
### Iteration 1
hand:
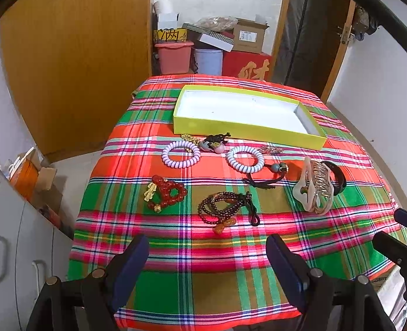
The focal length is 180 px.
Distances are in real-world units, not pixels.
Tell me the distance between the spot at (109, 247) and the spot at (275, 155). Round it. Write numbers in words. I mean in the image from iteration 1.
twenty-seven centimetres

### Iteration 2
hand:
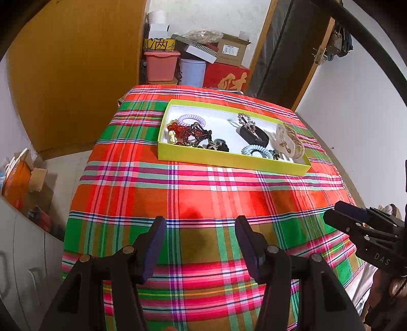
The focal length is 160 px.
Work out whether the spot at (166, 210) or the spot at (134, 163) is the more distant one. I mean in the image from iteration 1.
the spot at (134, 163)
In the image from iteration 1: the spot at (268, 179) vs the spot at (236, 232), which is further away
the spot at (268, 179)
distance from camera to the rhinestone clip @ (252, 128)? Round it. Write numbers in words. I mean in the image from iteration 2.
thirty centimetres
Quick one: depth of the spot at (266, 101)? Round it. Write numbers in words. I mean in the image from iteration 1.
thirty-nine centimetres
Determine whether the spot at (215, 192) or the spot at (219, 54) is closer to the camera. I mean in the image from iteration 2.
the spot at (215, 192)
